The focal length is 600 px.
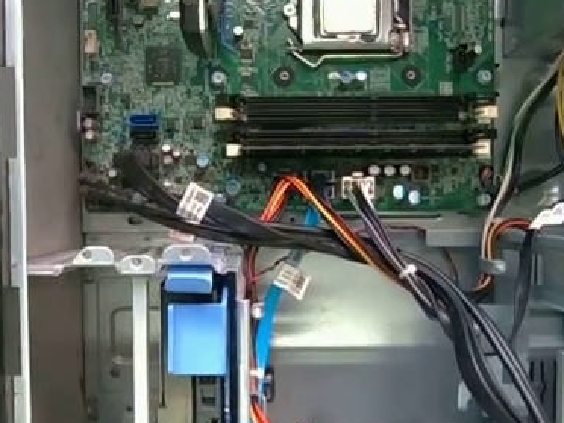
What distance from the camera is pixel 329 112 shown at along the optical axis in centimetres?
35.2

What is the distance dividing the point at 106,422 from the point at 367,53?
0.276 m

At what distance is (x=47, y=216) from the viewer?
11.26 inches

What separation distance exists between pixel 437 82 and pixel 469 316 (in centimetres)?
14.6

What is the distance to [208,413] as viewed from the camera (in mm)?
222

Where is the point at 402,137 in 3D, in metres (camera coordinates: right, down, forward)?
(0.069, -0.043, 0.353)

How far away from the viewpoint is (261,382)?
29.8 cm

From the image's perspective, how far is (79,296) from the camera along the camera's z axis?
35.7cm

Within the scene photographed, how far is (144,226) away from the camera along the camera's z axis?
365 millimetres

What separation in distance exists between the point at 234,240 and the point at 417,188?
12.4 centimetres

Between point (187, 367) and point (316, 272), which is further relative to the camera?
point (316, 272)

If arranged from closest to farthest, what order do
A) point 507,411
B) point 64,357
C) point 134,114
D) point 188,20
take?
1. point 507,411
2. point 188,20
3. point 64,357
4. point 134,114

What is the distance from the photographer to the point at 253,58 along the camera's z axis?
1.171 ft

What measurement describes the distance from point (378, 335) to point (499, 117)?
153mm

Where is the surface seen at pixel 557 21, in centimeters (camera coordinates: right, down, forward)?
(13.8, -9.5, 31.1)

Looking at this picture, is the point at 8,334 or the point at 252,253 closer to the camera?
the point at 8,334

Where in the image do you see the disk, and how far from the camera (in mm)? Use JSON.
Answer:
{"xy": [190, 316], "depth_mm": 217}

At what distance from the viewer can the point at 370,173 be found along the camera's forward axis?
351 mm
